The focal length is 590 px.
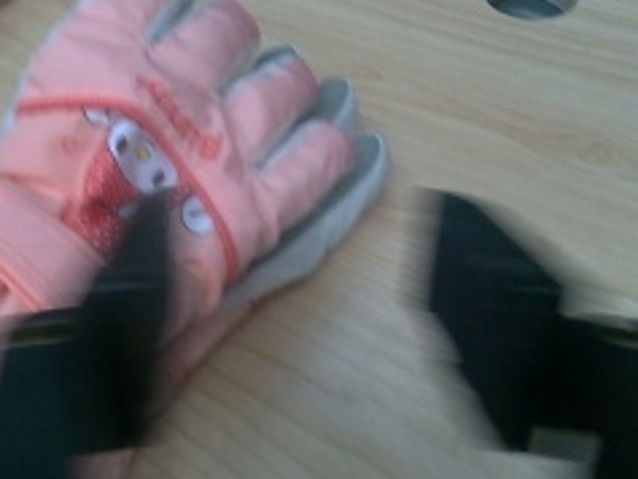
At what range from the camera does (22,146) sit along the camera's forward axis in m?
0.157

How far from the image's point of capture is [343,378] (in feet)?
0.697

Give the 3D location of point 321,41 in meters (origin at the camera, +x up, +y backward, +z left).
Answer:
(0.110, -0.322, -0.001)

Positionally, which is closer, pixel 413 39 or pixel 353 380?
pixel 353 380

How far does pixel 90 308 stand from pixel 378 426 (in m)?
0.153

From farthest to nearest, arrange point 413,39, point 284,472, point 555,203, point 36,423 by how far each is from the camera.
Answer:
1. point 413,39
2. point 555,203
3. point 284,472
4. point 36,423

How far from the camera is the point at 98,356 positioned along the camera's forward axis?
0.214 ft

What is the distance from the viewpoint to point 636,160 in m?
0.269

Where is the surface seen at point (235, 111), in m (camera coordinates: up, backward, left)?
(0.042, -0.190, 0.028)

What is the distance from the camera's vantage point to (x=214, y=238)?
17.1cm

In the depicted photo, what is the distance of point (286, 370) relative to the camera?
0.214 metres

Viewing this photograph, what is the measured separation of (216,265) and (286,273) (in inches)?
1.93

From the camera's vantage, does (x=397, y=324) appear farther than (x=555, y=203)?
No

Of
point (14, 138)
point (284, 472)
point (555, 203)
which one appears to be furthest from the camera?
point (555, 203)

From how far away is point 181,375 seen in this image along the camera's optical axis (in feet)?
0.678

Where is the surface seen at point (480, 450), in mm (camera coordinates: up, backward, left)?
(-68, -199, -51)

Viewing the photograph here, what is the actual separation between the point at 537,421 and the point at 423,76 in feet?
0.823

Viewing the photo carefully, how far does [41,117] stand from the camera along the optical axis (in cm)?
16.2

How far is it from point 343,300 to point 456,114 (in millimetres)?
115

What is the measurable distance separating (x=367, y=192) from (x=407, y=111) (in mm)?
73

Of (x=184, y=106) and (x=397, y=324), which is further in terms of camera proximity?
(x=397, y=324)

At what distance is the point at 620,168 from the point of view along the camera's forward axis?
0.267 metres

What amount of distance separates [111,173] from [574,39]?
26.3 cm
